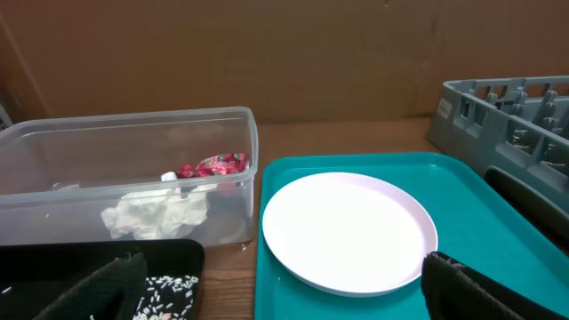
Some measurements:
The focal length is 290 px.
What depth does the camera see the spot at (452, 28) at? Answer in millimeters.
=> Roughly 542 millimeters from the viewpoint.
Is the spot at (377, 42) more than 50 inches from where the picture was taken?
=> no
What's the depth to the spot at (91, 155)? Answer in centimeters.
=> About 41.9 centimeters from the camera.
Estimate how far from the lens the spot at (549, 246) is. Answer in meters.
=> Somewhere near 0.294 meters.
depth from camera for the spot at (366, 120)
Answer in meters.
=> It's 0.627 meters away.
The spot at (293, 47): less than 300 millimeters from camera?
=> no
